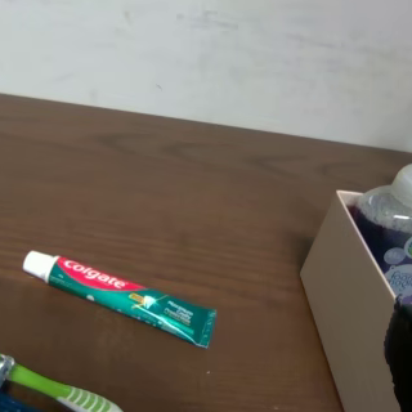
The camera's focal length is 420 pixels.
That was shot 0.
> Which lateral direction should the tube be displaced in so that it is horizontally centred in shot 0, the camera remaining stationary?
right
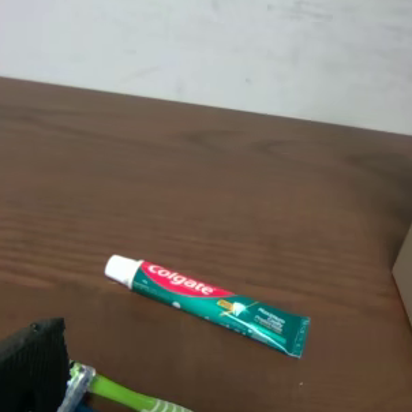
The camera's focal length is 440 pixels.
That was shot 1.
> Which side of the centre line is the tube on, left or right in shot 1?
right
